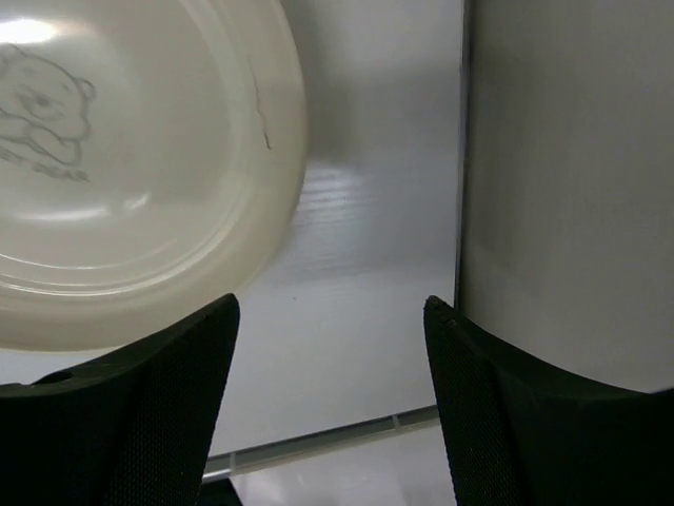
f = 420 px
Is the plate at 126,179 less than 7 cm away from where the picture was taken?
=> no
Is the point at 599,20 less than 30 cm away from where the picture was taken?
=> yes
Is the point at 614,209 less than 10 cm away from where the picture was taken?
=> no
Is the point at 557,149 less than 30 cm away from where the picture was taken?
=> yes
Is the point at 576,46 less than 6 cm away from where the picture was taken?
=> no
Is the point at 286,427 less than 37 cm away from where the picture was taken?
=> yes
